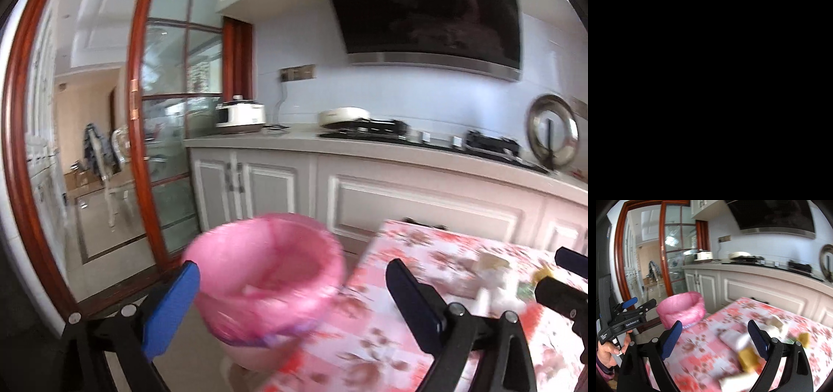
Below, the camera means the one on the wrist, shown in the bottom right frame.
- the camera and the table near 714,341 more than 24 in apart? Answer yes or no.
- No.
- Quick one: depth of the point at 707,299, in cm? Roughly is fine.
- About 103 cm.
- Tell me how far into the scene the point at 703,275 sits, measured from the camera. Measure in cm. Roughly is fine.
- About 92 cm.
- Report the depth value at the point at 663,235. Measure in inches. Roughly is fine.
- About 38 in.
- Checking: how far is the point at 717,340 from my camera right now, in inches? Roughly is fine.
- About 12 in.
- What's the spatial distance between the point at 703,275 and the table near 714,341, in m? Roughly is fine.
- About 0.75 m.
